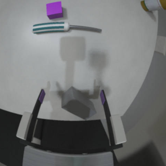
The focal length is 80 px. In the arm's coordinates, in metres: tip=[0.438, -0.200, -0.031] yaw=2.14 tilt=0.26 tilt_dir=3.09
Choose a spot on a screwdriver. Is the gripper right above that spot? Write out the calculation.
Screwdriver: pixel (58, 27)
Going straight down, the gripper lands at: (69, 77)
Offset right in the picture ≈ -0.021 m
Offset up in the picture ≈ 0.114 m
Picture right, in the arm's axes = (cos(yaw), sin(yaw)) = (cos(2.14), sin(2.14)) = (-0.539, 0.842)
Picture up, in the arm's axes = (-sin(yaw), cos(yaw)) = (-0.842, -0.539)
Move = offset right × picture right + offset up × picture up = -0.021 × (-0.539, 0.842) + 0.114 × (-0.842, -0.539) = (-0.085, -0.079) m
Goal = tip + move = (0.438, -0.200) + (-0.085, -0.079) = (0.353, -0.279) m
Distance to move = √((-0.085)² + (-0.079)²) = 0.116 m
Lined up (within 0.02 m)? 0.116 ≥ 0.02, so no
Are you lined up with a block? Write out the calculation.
Block: pixel (77, 104)
Going straight down, the gripper lands at: (69, 77)
Offset right in the picture ≈ 0.013 m
Offset up in the picture ≈ -0.045 m
Picture right, in the arm's axes = (cos(yaw), sin(yaw)) = (cos(2.14), sin(2.14)) = (-0.539, 0.842)
Picture up, in the arm's axes = (-sin(yaw), cos(yaw)) = (-0.842, -0.539)
Move = offset right × picture right + offset up × picture up = 0.013 × (-0.539, 0.842) + (-0.045) × (-0.842, -0.539) = (0.031, 0.035) m
Goal = tip + move = (0.438, -0.200) + (0.031, 0.035) = (0.469, -0.165) m
Distance to move = √(0.031² + 0.035²) = 0.047 m
Lined up (within 0.02 m)? 0.047 ≥ 0.02, so no
